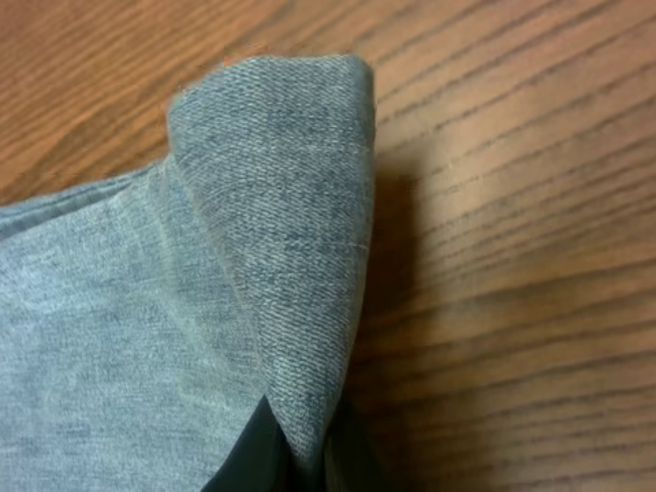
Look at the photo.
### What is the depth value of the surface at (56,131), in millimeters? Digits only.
198

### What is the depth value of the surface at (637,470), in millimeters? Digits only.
134

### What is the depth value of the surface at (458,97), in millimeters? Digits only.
146

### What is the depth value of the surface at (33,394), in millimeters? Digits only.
181

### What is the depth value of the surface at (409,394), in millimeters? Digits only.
153

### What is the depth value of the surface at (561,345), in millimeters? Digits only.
139

